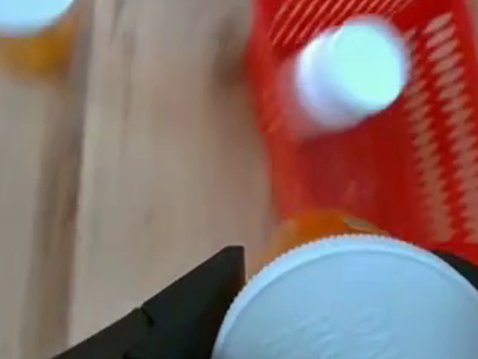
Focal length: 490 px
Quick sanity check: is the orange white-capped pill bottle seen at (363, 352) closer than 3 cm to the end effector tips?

no

